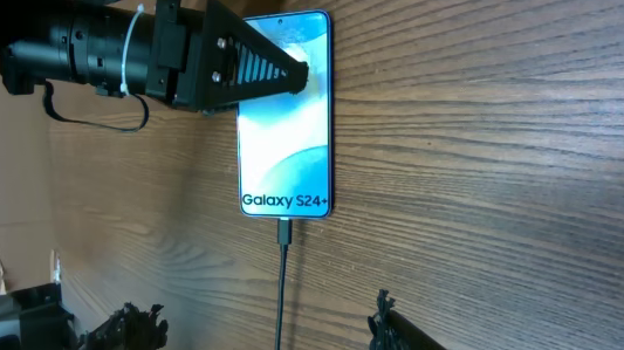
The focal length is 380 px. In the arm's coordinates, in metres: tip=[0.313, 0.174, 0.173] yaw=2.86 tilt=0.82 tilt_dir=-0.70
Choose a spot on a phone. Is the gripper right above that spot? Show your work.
Phone: at (285, 121)
Where the gripper would land: (483, 222)
Gap right in the picture ≈ -0.145 m
Gap up in the picture ≈ 0.063 m
Picture right, in the arm's axes = (cos(yaw), sin(yaw)) = (cos(2.86), sin(2.86)) = (-0.961, 0.278)
Picture up, in the arm's axes = (-sin(yaw), cos(yaw)) = (-0.278, -0.961)
Move = gap right · picture right + gap up · picture up = -0.145 · (-0.961, 0.278) + 0.063 · (-0.278, -0.961) = (0.122, -0.101) m
Goal = tip + move = (0.313, 0.174) + (0.122, -0.101) = (0.435, 0.073) m
Length of the move = √(0.122² + (-0.101)²) = 0.158 m
Lined up (within 0.02 m)? 0.158 ≥ 0.02, so no
